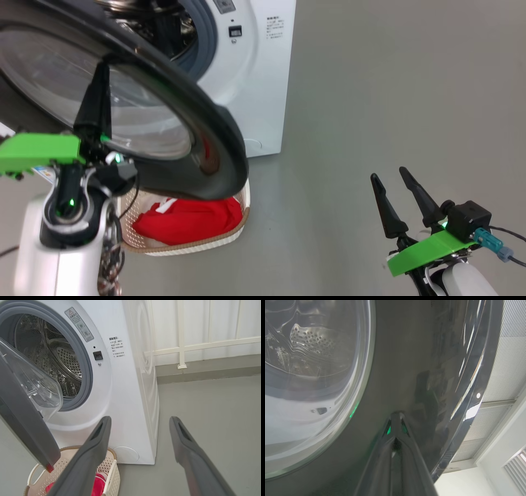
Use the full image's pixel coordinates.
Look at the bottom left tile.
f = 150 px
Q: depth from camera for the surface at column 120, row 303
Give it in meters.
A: That's 0.335 m.
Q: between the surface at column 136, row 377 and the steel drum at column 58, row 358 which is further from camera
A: The steel drum at column 58, row 358 is further away.
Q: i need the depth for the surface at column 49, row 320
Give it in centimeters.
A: Approximately 39.7 cm.
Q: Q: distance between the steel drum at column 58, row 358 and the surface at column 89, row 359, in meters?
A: My estimate is 0.540 m.
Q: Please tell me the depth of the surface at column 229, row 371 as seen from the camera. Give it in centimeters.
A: It's about 114.2 cm away.
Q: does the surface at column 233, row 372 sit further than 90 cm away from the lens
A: yep
